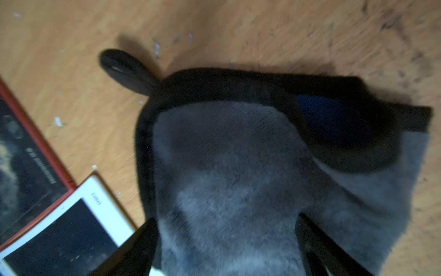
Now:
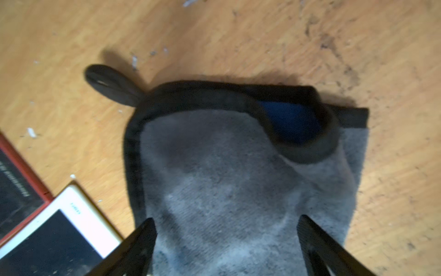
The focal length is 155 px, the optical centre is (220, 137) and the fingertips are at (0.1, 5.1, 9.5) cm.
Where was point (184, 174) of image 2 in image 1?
[197, 171]
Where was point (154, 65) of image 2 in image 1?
[177, 52]
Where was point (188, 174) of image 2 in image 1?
[201, 172]
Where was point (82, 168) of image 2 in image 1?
[103, 160]
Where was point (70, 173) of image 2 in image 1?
[92, 163]
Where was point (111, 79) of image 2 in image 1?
[126, 65]
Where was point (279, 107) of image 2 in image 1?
[316, 102]
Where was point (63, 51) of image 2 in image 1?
[87, 38]
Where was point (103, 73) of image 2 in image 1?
[119, 58]
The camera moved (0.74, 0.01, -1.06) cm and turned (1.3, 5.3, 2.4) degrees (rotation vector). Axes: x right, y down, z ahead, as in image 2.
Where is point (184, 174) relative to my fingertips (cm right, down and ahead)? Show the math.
Match in image 1: (197, 171)
Lens distortion: small
Without the rotation = (197, 171) rotated by (-1.3, -5.3, -2.4) degrees = (184, 177)
Parallax in y = 177 - 174 = 3 px, too small to triangulate
Depth ≈ 10.7 cm
Right of the camera ≈ -2.5 cm
Down from the camera ≈ 2.3 cm
From the fingertips = (right, down, depth) - fingertips = (-2.5, 2.3, 10.7) - (0.1, 5.1, 9.5) = (-2.6, -2.8, 1.2) cm
Between the fingers? no
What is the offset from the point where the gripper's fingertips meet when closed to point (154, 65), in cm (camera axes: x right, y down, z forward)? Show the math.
Match in image 1: (177, 52)
Lens distortion: small
Without the rotation = (177, 52) rotated by (-1.3, -5.3, -2.4) degrees = (158, 56)
Parallax in y = 56 - 65 = -9 px, too small to triangulate
Depth ≈ 10.3 cm
Right of the camera ≈ -4.4 cm
Down from the camera ≈ -4.5 cm
From the fingertips = (right, down, depth) - fingertips = (-4.4, -4.5, 10.3) - (0.1, 5.1, 9.5) = (-4.5, -9.6, 0.8) cm
Between the fingers? no
